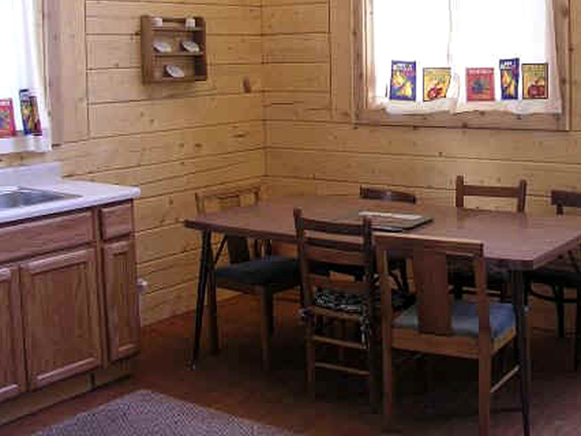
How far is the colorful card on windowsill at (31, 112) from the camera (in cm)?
447.3
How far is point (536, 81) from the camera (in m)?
4.840
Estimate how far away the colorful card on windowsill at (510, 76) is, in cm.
493.0
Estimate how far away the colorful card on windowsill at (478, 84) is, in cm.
502.3
